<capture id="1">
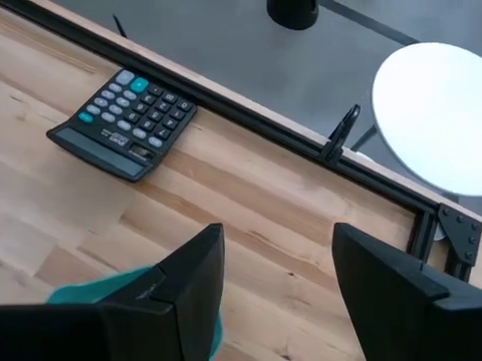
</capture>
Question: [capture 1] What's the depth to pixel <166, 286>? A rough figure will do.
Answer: 0.07 m

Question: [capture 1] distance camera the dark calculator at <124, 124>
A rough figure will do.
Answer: 0.40 m

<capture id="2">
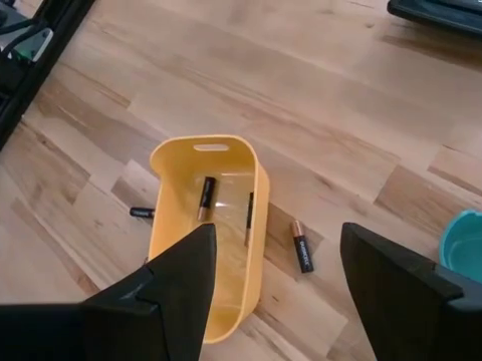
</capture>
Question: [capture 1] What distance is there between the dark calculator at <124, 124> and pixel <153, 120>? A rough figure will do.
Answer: 0.03 m

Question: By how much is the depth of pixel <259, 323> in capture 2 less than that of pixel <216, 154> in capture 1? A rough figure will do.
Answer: 0.15 m

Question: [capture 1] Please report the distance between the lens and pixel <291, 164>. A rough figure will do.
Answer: 0.43 m

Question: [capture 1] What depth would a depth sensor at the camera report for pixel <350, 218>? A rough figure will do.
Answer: 0.41 m

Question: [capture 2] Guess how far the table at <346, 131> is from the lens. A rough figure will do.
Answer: 0.28 m

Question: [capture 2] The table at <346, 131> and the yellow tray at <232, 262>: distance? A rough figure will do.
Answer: 0.16 m

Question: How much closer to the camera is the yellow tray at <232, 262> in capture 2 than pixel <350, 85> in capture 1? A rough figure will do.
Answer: 1.20 m

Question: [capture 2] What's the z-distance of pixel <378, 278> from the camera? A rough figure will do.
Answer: 0.08 m

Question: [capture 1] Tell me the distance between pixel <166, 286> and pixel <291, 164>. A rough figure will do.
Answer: 0.38 m

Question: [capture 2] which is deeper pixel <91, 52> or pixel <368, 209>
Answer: pixel <91, 52>

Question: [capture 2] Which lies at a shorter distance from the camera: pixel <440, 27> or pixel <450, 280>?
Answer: pixel <450, 280>

